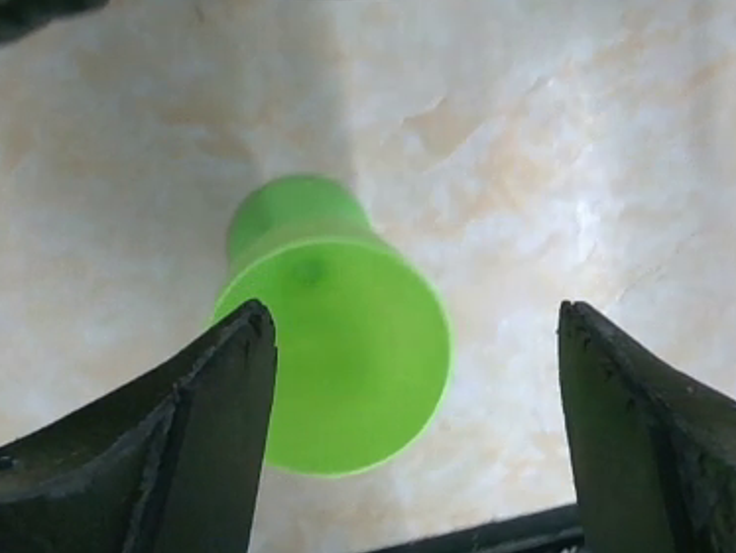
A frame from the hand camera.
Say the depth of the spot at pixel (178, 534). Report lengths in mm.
The depth is 94 millimeters.

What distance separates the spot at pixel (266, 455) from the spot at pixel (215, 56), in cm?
Best guess: 21.1 centimeters.

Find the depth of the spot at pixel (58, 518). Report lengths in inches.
Maybe 2.5 inches.

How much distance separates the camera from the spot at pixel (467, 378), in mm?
447 millimeters, roughly.

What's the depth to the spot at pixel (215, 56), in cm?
Depth: 38.0 centimeters.

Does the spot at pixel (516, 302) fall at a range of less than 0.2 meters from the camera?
no

